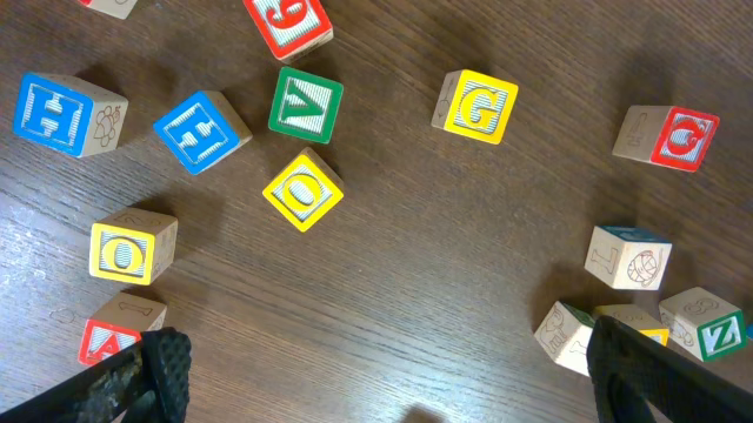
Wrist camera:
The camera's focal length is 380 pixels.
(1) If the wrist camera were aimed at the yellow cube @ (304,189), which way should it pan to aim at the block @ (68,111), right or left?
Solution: left
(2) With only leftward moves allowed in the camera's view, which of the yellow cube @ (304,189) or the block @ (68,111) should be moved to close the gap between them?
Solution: the yellow cube
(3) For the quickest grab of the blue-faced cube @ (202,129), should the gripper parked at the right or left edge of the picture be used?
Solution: left
